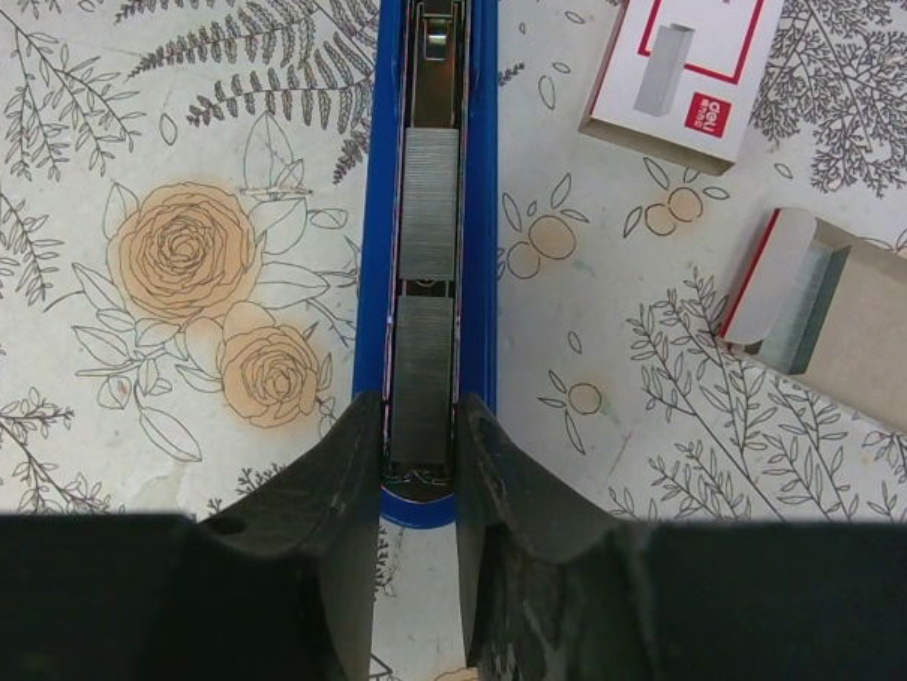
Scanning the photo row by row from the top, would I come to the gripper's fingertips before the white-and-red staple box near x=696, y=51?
no
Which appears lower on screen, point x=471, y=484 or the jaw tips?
point x=471, y=484
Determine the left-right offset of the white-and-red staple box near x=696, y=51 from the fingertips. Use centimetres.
right by 7.1 centimetres
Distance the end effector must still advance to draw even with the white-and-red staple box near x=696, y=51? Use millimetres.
79 millimetres
